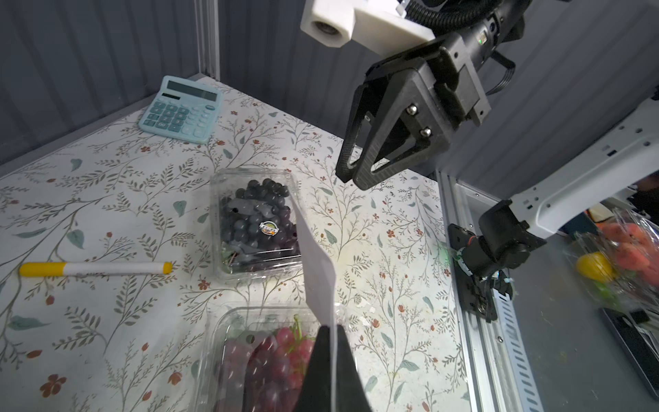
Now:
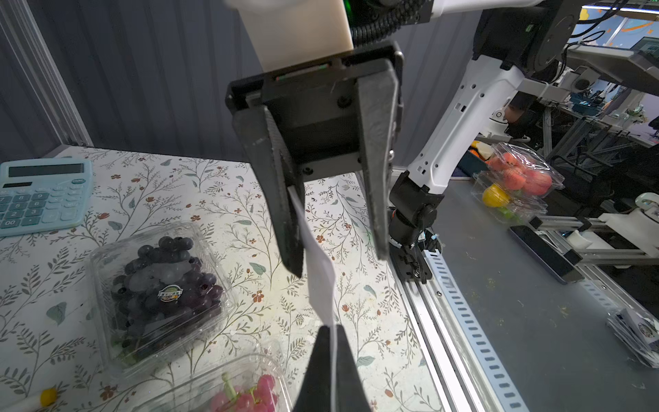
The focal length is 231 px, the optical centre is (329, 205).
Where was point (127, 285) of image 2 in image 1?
[238, 207]
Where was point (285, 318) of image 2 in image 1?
[345, 292]
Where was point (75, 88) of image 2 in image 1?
[224, 27]
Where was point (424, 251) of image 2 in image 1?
[493, 290]
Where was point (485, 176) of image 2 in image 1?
[591, 240]
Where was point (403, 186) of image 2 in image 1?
[499, 214]
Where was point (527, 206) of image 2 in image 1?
[636, 294]
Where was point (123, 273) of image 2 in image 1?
[230, 196]
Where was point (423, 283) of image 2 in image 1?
[486, 322]
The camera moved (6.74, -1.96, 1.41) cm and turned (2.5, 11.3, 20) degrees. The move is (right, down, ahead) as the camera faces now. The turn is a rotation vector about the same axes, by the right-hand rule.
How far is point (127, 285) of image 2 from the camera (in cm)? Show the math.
Match in image 1: (238, 207)
Lens distortion: small
With the camera's turn undone = (238, 207) rotated by (-2.5, -11.3, -20) degrees = (190, 261)
Disparity in x = 190 − 127 = 63 px
Pixels from centre = 190 − 329 = -139 px
Depth = (focal length × move right − pixels from centre × move ahead) / disparity = (231 × 6.74 − (-139) × 1.41) / 63 = (1556.94 − (-195.99)) / 63 = 1752.93 / 63 = 27.8 cm
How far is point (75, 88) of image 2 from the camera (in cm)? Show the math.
Match in image 1: (224, 27)
Lens distortion: small, but non-square pixels can throw off triangulation
Depth ≈ 53.2 cm
